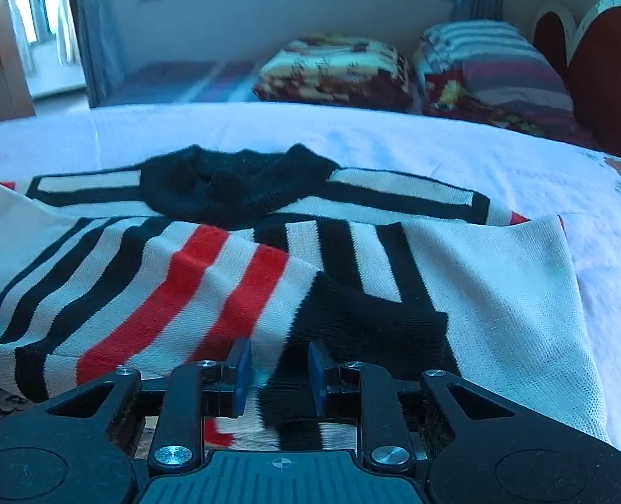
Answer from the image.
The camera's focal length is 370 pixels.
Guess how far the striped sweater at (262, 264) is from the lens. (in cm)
20.2 cm
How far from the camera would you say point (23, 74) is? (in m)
1.817 m
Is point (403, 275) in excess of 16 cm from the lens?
yes
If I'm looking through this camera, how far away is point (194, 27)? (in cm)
155.0 cm
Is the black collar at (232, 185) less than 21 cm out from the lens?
no
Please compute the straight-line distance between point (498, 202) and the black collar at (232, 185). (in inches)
8.1 in
